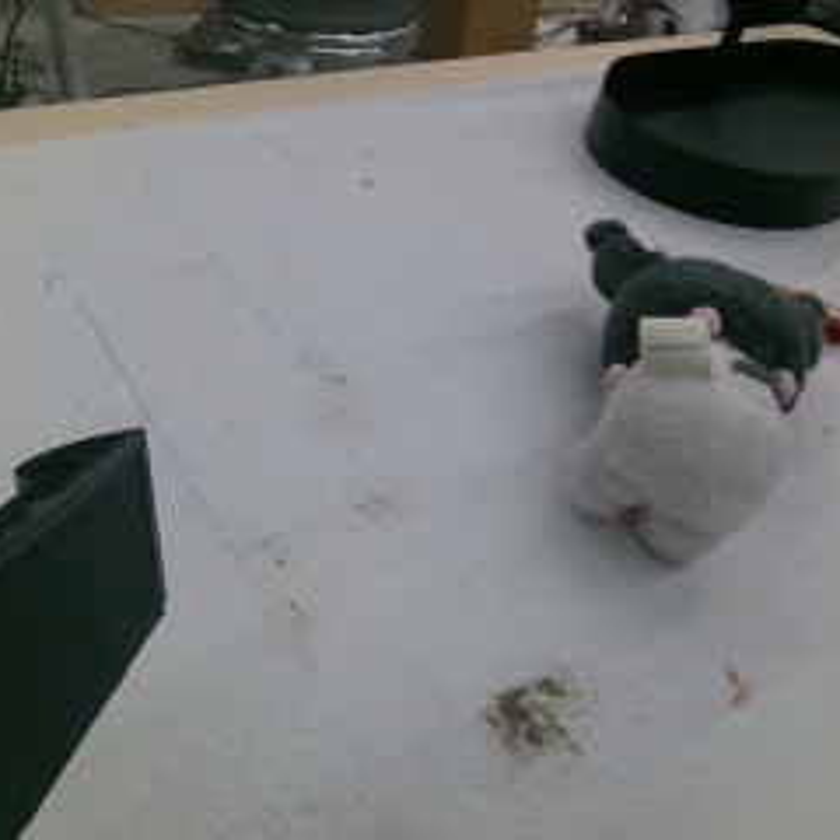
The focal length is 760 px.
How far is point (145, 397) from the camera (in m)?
0.241
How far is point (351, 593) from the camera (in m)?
0.200
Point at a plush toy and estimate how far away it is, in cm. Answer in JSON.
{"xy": [673, 463], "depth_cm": 19.2}
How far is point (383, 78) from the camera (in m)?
0.462
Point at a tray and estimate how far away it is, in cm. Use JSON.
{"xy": [771, 134], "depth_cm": 47.6}
